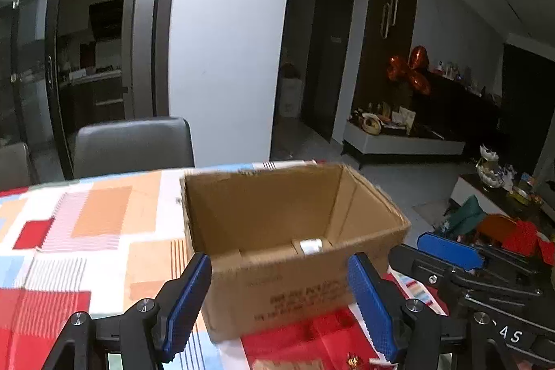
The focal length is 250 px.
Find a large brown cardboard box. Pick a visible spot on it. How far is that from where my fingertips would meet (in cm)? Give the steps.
Where the fingertips would meet: at (278, 257), depth ≈ 13.1 cm
Large brown cardboard box: at (252, 219), depth ≈ 35.4 cm
Forward = object depth − fingertip depth = 35.4 − 13.1 = 22.3 cm
Right of the fingertips ≈ -3.8 cm
Down from the fingertips ≈ 0.4 cm
Distance = √(forward² + right² + down²) = √(22.3² + (-3.8)² + 0.4²) = 22.6 cm
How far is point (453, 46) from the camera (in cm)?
227.9
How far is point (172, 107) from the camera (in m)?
1.20
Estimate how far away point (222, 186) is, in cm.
30.6
